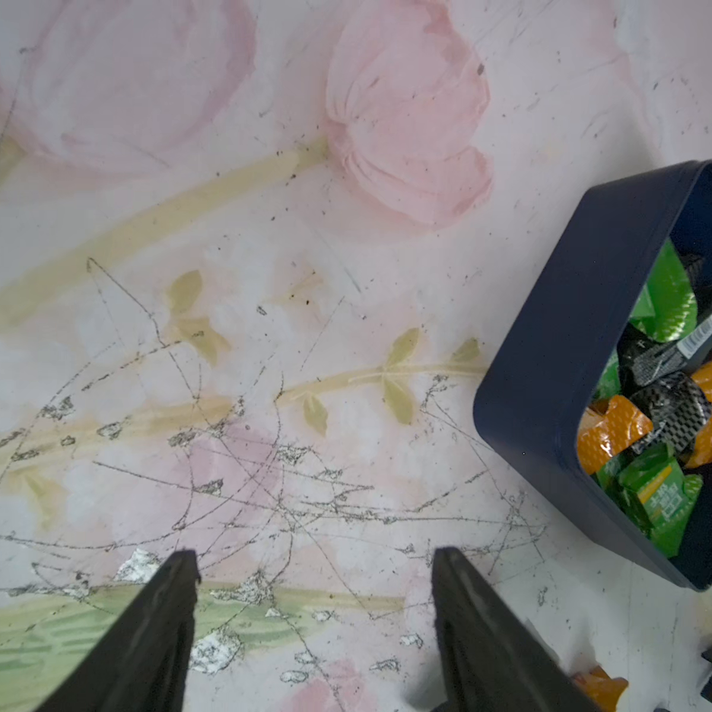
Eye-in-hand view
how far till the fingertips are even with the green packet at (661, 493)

122mm

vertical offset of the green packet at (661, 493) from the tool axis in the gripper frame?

down: 102mm

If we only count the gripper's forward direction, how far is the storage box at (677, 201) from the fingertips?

155mm

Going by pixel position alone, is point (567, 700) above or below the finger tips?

below

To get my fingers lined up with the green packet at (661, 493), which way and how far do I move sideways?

right: 218mm

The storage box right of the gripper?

yes

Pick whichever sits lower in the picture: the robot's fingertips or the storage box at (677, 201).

the robot's fingertips

